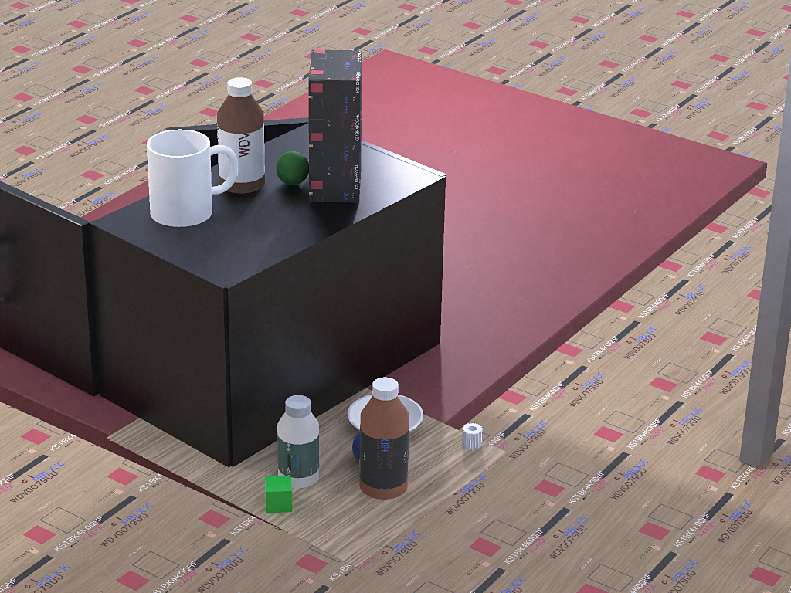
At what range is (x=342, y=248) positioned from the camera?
8.066 ft

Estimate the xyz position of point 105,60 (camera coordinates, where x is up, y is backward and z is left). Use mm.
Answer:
(644, -5462, 791)

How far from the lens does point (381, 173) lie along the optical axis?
2.578m

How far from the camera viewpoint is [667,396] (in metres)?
4.067

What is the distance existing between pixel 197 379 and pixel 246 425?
0.269 feet

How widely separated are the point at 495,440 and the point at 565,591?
1.564 feet

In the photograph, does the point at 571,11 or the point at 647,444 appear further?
the point at 571,11

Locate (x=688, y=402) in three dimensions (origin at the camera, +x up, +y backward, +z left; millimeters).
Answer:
(-215, -4048, -593)

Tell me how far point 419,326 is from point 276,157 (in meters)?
0.292

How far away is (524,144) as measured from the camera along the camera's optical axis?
3234 millimetres

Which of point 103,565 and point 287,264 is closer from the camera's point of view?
point 287,264

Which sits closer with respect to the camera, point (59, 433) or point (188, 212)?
point (188, 212)

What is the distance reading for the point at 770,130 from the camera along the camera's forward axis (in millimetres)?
5156

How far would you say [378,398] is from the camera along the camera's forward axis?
7.675 ft

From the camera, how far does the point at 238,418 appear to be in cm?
241.9

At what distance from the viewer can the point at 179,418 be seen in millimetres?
2475

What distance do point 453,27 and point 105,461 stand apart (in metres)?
2.276
